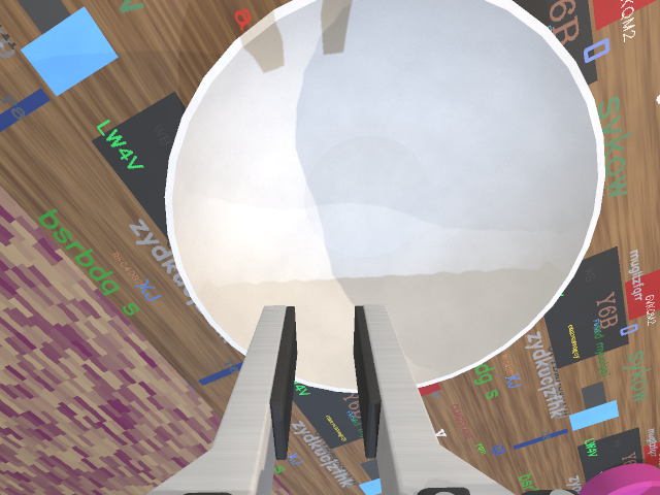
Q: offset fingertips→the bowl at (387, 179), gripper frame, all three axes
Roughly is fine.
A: Right: 4 cm / up: 1 cm / forward: 13 cm.
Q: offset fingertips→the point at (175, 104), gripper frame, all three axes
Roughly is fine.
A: Left: 8 cm / up: 5 cm / forward: 13 cm.
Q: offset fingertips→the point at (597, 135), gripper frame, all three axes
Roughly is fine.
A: Right: 11 cm / up: 4 cm / forward: 6 cm.
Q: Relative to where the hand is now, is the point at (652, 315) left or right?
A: Right.
